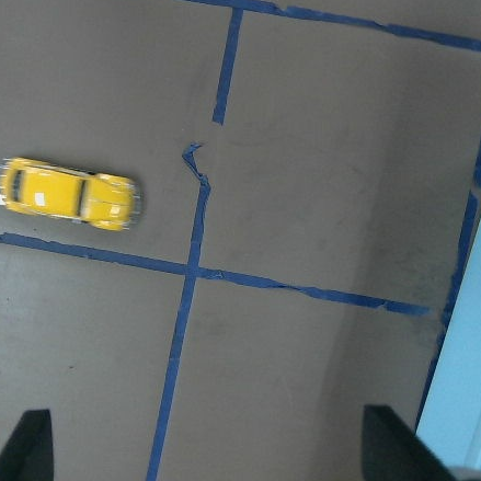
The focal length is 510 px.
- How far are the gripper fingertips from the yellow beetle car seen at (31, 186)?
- 32.8 centimetres
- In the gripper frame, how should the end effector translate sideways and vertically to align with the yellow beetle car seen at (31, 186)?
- left 13.1 centimetres and up 7.4 centimetres
